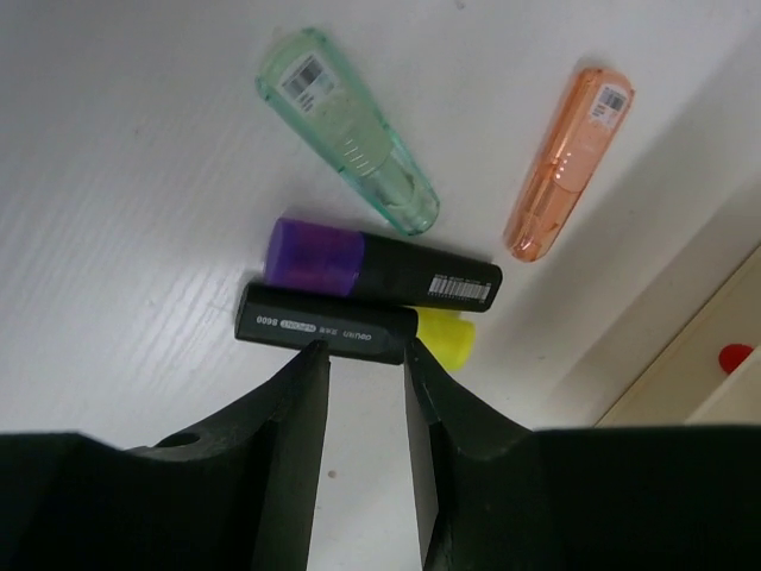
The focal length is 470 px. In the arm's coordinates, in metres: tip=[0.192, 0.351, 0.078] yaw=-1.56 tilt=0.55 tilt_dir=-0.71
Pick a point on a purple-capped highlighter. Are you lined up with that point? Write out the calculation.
Purple-capped highlighter: pixel (315, 258)
Going straight down, the gripper lands at: (328, 293)
Offset right in the image ≈ -0.004 m
Offset up in the image ≈ 0.015 m
Image right, in the arm's axes = (cos(yaw), sin(yaw)) = (cos(-1.56), sin(-1.56)) = (0.011, -1.000)
Image up, in the arm's axes = (-sin(yaw), cos(yaw)) = (1.000, 0.011)
Move = offset right · image right + offset up · image up = -0.004 · (0.011, -1.000) + 0.015 · (1.000, 0.011) = (0.015, 0.004) m
New position = tip + move = (0.192, 0.351) + (0.015, 0.004) = (0.207, 0.355) m
Distance to move = √(0.015² + 0.004²) = 0.016 m
Lined up (within 0.02 m)? 0.016 < 0.02, so yes
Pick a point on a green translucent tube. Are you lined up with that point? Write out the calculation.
Green translucent tube: pixel (307, 82)
Going straight down, the gripper lands at: (328, 293)
Offset right in the image ≈ -0.002 m
Offset up in the image ≈ 0.076 m
Image right, in the arm's axes = (cos(yaw), sin(yaw)) = (cos(-1.56), sin(-1.56)) = (0.011, -1.000)
Image up, in the arm's axes = (-sin(yaw), cos(yaw)) = (1.000, 0.011)
Move = offset right · image right + offset up · image up = -0.002 · (0.011, -1.000) + 0.076 · (1.000, 0.011) = (0.076, 0.003) m
New position = tip + move = (0.192, 0.351) + (0.076, 0.003) = (0.268, 0.354) m
Distance to move = √(0.076² + 0.003²) = 0.076 m
Lined up (within 0.02 m)? 0.076 ≥ 0.02, so no
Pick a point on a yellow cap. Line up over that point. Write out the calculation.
Yellow cap: pixel (447, 336)
Going straight down, the gripper lands at: (328, 293)
Offset right in the image ≈ 0.053 m
Offset up in the image ≈ -0.033 m
Image right, in the arm's axes = (cos(yaw), sin(yaw)) = (cos(-1.56), sin(-1.56)) = (0.011, -1.000)
Image up, in the arm's axes = (-sin(yaw), cos(yaw)) = (1.000, 0.011)
Move = offset right · image right + offset up · image up = 0.053 · (0.011, -1.000) + (-0.033) · (1.000, 0.011) = (-0.032, -0.053) m
New position = tip + move = (0.192, 0.351) + (-0.032, -0.053) = (0.160, 0.298) m
Distance to move = √((-0.032)² + (-0.053)²) = 0.062 m
Lined up to begin with (within 0.02 m)? 0.062 ≥ 0.02, so no
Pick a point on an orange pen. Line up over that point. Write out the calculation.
Orange pen: pixel (598, 101)
Going straight down, the gripper lands at: (328, 293)
Offset right in the image ≈ 0.116 m
Offset up in the image ≈ 0.065 m
Image right, in the arm's axes = (cos(yaw), sin(yaw)) = (cos(-1.56), sin(-1.56)) = (0.011, -1.000)
Image up, in the arm's axes = (-sin(yaw), cos(yaw)) = (1.000, 0.011)
Move = offset right · image right + offset up · image up = 0.116 · (0.011, -1.000) + 0.065 · (1.000, 0.011) = (0.066, -0.115) m
New position = tip + move = (0.192, 0.351) + (0.066, -0.115) = (0.258, 0.236) m
Distance to move = √(0.066² + (-0.115)²) = 0.133 m
Lined up to begin with (within 0.02 m)? 0.133 ≥ 0.02, so no
